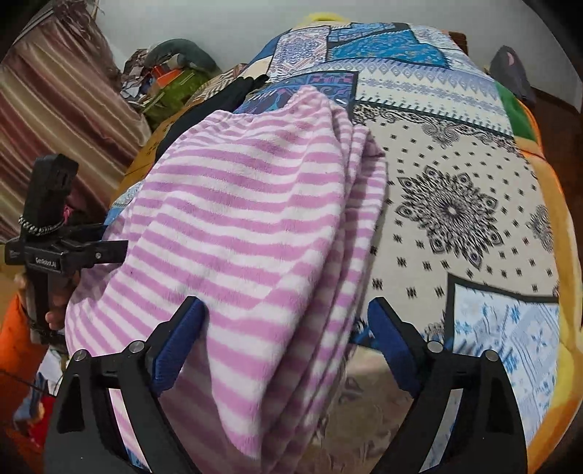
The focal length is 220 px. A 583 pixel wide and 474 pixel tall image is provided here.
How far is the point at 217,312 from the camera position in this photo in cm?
10.4

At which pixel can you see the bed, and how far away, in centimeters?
[456,204], 14.9 centimeters

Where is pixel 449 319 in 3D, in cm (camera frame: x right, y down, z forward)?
(9.7, 4.6, 10.1)

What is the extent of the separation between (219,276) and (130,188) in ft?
1.50

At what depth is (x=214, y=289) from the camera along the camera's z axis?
112mm

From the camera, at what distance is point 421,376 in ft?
0.19

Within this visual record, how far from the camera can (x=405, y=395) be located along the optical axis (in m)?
0.08

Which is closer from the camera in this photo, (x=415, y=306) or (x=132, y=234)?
(x=415, y=306)

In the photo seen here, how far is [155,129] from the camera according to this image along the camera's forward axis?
4.885 feet

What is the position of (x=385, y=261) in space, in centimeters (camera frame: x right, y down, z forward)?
(6.3, 1.2, 13.1)

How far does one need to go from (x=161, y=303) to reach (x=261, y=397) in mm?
78

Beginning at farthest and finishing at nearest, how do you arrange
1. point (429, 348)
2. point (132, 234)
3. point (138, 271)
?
point (132, 234) > point (138, 271) > point (429, 348)

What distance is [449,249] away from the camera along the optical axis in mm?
130

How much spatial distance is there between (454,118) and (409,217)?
17.5 centimetres

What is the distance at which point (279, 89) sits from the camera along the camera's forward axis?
0.28m

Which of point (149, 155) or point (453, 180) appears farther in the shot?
point (149, 155)

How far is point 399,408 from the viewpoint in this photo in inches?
3.15

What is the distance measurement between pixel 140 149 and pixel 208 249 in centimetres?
185.9
